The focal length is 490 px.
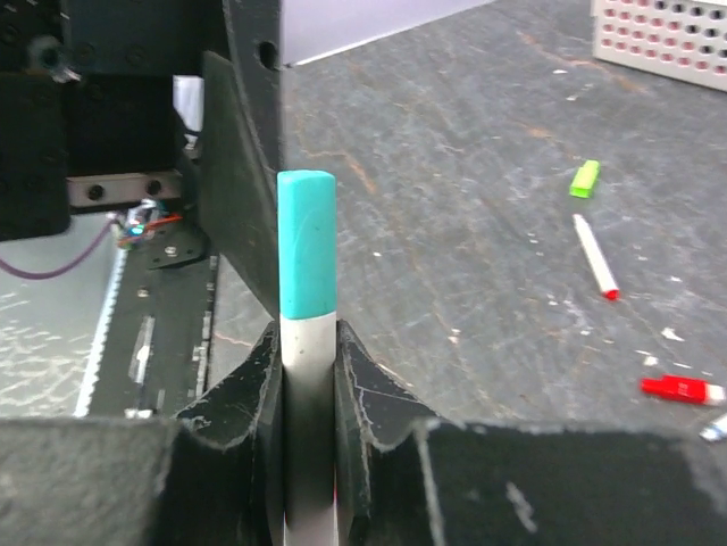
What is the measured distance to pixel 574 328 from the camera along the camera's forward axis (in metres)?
0.369

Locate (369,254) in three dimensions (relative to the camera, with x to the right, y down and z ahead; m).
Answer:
(0.005, -0.017, 0.454)

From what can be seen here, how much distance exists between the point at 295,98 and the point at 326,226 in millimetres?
586

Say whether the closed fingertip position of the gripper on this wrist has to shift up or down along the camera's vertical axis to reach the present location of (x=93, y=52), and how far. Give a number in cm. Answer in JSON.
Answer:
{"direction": "up", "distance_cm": 8.0}

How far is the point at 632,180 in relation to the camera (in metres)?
0.433

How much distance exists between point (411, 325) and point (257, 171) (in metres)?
0.288

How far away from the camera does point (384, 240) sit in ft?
1.508

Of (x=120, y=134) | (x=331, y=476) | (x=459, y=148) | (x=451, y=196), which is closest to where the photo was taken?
(x=331, y=476)

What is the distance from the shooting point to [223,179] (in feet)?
0.478

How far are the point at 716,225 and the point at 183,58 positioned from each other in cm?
40.1

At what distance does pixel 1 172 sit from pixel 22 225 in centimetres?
1.7

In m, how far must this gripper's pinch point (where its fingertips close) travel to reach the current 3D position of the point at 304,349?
0.044

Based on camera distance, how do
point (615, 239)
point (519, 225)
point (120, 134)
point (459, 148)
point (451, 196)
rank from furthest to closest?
point (459, 148), point (451, 196), point (519, 225), point (615, 239), point (120, 134)

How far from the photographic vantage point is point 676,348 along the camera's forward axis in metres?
0.345

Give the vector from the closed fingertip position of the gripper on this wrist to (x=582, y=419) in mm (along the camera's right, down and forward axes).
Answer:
(157, 78, 183)

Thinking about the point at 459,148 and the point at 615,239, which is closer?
the point at 615,239

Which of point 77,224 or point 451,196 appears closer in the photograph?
point 451,196

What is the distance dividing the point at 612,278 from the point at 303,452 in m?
0.342

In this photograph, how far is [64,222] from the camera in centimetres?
14.9

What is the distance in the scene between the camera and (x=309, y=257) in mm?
100

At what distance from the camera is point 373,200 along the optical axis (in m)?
0.493

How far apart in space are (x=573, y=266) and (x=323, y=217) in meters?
0.344

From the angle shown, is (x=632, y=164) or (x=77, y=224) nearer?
(x=632, y=164)

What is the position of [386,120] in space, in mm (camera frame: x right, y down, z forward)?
(25, -173, 562)

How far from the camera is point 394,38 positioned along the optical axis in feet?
2.166

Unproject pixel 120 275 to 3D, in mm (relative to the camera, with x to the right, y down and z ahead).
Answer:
(-266, 3, 515)

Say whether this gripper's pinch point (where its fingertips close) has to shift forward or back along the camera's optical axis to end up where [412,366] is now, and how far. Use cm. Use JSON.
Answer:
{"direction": "forward", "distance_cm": 23.1}
